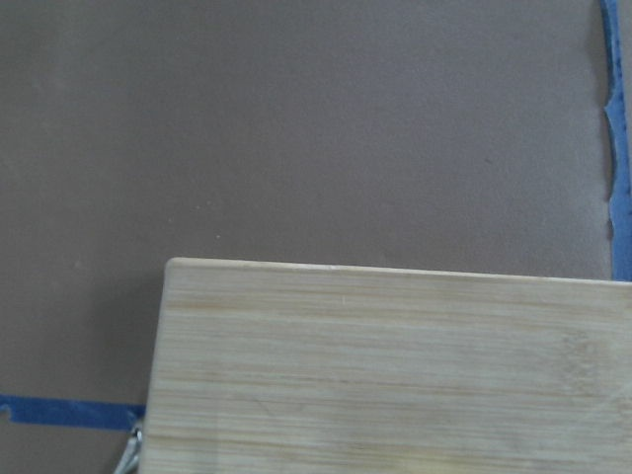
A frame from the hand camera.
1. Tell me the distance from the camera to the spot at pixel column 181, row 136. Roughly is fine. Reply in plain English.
Its depth is about 21 centimeters.
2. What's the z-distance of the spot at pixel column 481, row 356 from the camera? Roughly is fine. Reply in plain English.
Maybe 17 centimeters.
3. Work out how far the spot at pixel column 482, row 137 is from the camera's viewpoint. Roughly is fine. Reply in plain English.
Close to 21 centimeters.
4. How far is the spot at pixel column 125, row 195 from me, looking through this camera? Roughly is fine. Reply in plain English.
Close to 21 centimeters.
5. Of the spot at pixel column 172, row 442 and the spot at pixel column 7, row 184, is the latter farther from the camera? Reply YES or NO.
YES
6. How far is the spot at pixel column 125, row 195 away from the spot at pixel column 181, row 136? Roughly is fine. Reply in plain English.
It comes to 4 centimeters.
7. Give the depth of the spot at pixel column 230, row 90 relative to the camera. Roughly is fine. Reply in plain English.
The camera is 22 centimeters from the spot at pixel column 230, row 90.
